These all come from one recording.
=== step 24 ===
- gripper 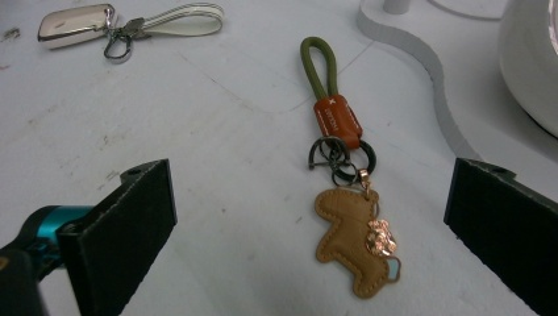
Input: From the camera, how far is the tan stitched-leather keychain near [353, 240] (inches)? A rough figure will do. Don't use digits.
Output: six inches
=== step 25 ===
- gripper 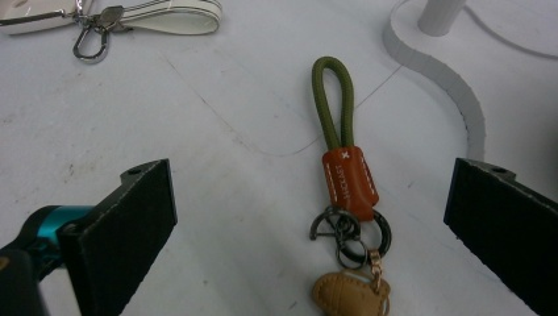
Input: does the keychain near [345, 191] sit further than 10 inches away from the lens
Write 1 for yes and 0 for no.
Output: 0
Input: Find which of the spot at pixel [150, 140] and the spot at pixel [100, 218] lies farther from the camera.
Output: the spot at pixel [150, 140]
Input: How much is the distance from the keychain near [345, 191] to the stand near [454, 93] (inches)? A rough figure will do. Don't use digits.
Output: four inches
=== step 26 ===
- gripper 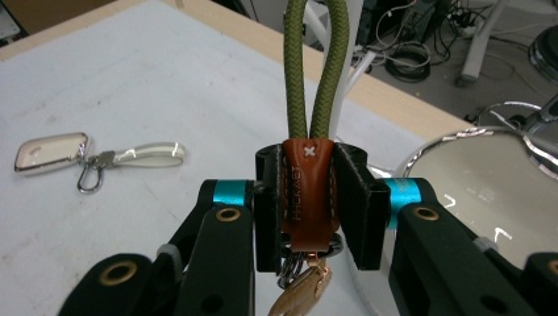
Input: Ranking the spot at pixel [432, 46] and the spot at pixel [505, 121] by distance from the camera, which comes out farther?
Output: the spot at pixel [432, 46]
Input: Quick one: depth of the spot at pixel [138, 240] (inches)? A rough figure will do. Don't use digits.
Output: ten inches
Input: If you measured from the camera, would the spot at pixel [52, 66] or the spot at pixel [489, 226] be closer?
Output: the spot at pixel [489, 226]
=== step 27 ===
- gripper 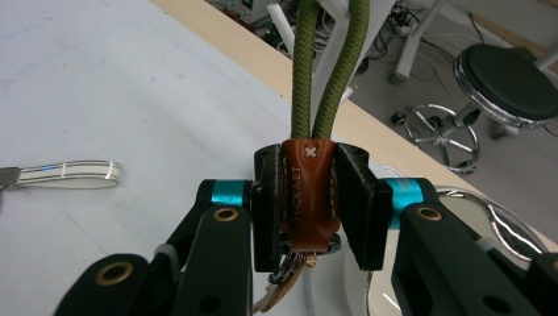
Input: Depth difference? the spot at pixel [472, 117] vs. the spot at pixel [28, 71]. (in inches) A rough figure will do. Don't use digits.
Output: twenty-two inches
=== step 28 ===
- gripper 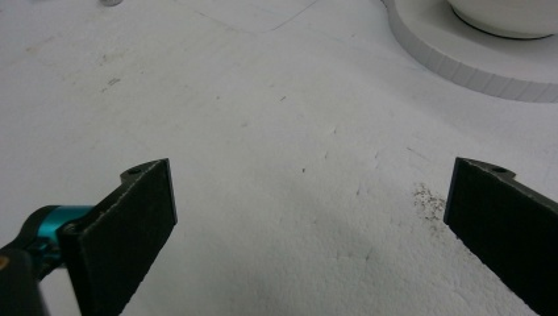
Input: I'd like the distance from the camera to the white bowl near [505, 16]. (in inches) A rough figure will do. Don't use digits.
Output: seven inches
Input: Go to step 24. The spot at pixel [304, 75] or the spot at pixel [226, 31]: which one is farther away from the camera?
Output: the spot at pixel [226, 31]
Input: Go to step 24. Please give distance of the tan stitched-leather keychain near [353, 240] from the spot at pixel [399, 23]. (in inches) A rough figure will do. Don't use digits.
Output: seven inches
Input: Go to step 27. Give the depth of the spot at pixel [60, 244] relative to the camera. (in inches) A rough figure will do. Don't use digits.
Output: nine inches
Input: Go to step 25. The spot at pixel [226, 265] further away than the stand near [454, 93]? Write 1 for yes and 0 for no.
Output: 0
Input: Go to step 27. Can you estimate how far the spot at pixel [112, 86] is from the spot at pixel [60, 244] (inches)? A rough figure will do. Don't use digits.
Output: seven inches
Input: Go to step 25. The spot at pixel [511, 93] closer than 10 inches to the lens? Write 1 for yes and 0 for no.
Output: 1
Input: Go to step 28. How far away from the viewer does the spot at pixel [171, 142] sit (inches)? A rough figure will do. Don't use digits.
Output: seven inches
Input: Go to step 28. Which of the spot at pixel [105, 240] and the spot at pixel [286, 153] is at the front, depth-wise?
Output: the spot at pixel [105, 240]
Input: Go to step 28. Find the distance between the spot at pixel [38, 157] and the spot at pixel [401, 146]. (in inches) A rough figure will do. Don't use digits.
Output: nine inches
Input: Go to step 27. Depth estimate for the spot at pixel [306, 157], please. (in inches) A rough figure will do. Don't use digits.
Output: four inches
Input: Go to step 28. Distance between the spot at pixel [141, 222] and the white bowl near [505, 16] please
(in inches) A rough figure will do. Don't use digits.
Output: nine inches
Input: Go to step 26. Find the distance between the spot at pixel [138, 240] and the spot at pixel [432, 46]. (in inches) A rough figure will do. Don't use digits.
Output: sixty-five inches
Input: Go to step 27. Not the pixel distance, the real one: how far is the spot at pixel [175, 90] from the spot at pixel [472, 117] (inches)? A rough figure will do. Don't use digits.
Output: thirty-four inches
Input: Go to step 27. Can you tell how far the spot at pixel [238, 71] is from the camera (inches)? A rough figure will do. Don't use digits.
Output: fourteen inches
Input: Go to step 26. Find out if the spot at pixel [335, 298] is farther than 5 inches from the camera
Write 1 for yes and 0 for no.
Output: 1
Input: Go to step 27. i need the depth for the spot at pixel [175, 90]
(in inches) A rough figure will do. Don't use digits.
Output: thirteen inches
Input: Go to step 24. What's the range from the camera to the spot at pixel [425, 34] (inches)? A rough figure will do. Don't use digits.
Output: eight inches
